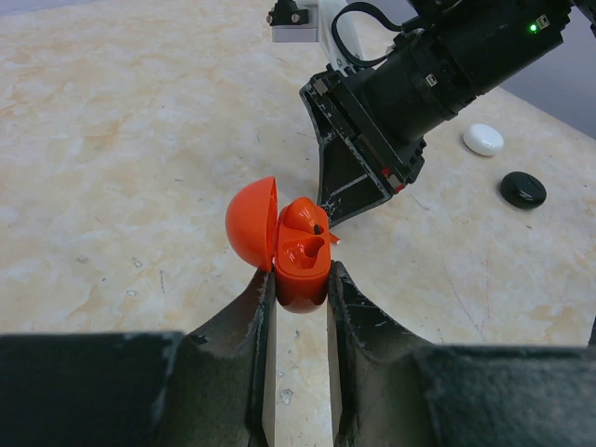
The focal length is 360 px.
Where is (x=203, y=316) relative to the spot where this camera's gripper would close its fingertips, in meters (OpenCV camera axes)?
(-0.072, 0.046, 0.109)

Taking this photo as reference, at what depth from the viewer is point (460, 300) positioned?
0.311m

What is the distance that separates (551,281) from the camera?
34.6 cm

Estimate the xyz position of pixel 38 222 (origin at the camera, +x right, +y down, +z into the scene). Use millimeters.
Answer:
(-203, -2, 277)

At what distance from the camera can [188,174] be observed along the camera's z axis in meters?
0.338

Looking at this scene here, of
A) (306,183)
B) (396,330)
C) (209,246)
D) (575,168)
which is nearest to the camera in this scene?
(396,330)

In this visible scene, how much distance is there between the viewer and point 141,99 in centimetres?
39.1

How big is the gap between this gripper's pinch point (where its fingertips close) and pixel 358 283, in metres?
0.162

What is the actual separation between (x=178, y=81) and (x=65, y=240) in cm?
23.7

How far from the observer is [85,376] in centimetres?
3.2

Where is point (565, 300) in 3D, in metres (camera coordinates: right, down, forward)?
(0.245, 0.071, 0.335)

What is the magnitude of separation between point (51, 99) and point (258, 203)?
35.5cm

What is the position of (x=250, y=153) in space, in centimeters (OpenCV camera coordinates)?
(-5.3, -7.2, 37.2)

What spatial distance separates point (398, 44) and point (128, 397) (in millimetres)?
254

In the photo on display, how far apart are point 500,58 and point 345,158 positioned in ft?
0.375

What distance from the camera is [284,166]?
370 millimetres

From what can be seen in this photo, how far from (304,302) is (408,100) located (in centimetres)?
16.0

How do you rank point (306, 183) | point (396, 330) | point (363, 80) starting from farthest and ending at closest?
1. point (306, 183)
2. point (363, 80)
3. point (396, 330)

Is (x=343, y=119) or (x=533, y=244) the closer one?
(x=343, y=119)

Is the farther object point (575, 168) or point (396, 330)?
point (575, 168)

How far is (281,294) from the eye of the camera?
0.130 metres

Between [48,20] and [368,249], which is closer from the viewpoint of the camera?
[368,249]

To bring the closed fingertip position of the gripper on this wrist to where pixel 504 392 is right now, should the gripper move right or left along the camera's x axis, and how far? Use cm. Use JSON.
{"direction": "right", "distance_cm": 1.7}

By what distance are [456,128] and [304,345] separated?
0.370 metres

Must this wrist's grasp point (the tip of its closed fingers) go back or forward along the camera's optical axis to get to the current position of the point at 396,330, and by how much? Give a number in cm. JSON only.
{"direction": "back", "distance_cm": 6.0}

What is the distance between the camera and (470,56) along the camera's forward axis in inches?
8.07

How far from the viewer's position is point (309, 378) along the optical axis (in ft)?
0.809
